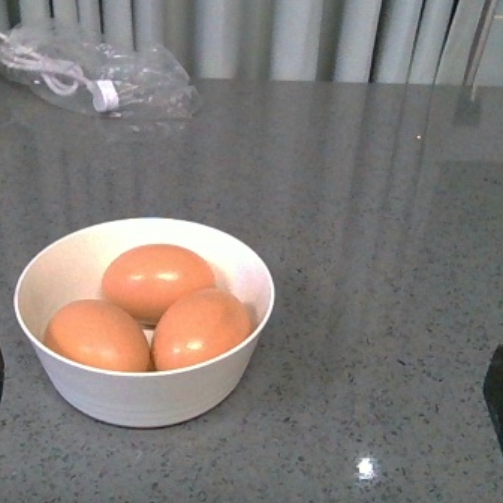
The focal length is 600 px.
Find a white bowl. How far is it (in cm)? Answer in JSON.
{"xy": [63, 274], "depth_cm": 30.1}
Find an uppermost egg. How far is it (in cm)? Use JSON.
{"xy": [150, 274], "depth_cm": 29.5}
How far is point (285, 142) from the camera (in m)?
0.55
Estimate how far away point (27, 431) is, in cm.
26.0
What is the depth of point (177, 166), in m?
0.50
